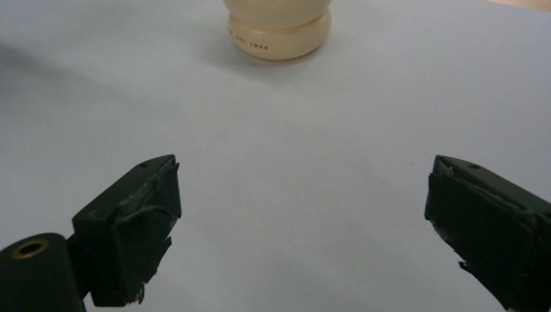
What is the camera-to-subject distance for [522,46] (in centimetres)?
26.3

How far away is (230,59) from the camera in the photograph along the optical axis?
0.924 feet

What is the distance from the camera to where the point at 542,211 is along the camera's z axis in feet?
0.202

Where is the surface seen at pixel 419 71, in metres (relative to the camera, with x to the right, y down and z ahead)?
(0.128, -0.075, 0.253)

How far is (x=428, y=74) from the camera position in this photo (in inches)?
9.86

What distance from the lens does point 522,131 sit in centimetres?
21.0

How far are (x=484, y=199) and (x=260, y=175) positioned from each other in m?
0.146

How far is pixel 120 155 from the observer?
0.726 feet

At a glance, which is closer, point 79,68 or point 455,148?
point 455,148

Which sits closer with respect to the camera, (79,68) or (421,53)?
(421,53)

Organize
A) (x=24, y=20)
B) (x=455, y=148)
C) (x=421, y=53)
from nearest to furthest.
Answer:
(x=455, y=148), (x=421, y=53), (x=24, y=20)

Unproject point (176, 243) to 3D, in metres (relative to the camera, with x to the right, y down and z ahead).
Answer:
(-0.062, 0.055, 0.178)

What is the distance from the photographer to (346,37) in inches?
11.34

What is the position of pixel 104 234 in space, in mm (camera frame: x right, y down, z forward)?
(-37, 17, 60)

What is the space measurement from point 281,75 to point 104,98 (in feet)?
0.541

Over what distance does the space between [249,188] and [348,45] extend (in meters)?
0.180

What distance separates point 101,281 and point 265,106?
19.3 cm

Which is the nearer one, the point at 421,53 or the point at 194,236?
the point at 194,236

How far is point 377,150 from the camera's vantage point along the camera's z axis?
0.208m

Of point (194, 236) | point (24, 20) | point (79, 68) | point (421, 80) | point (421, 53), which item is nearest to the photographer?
point (194, 236)

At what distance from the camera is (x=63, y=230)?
0.188m

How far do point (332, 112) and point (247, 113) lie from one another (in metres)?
0.070

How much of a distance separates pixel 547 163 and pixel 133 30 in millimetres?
401
